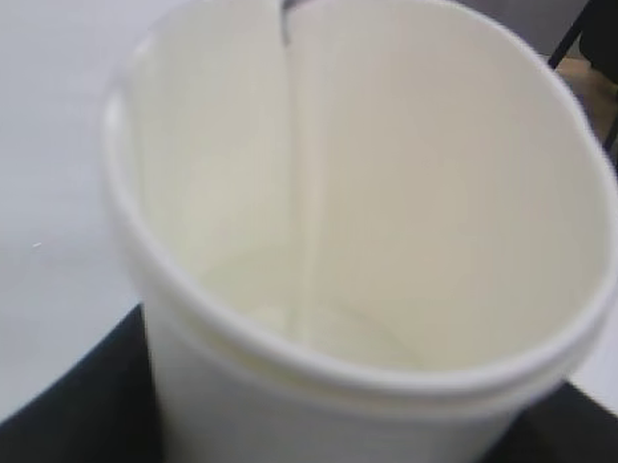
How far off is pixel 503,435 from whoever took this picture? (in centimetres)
8.7 cm
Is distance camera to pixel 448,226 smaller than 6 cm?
no
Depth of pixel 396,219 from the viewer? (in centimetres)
12.2 cm
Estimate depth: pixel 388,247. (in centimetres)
12.6 cm
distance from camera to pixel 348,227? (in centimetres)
12.9 cm
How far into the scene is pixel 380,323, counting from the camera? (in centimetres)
13.5 cm
